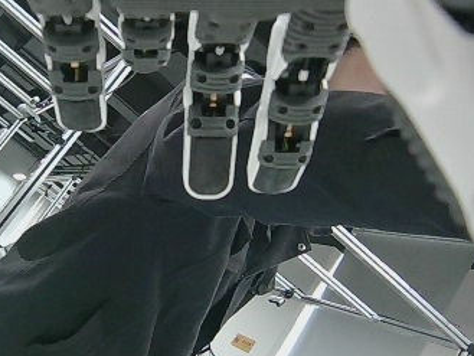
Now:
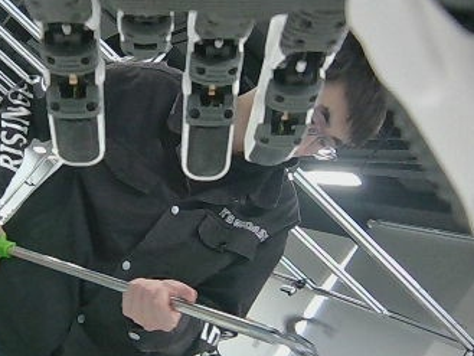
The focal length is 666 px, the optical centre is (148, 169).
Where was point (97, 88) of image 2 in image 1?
moved
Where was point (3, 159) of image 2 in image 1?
moved
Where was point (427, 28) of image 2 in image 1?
on the gripper
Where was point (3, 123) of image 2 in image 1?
moved
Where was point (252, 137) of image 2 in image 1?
moved
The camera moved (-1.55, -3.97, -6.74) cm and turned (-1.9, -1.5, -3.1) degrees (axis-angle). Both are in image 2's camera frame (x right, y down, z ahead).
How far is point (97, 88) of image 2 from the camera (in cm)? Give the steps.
In image 1: it moved, so can't triangulate
Depth: about 21.5 cm
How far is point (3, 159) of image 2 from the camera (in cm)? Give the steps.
In image 1: it moved, so can't triangulate
Depth: about 138.1 cm
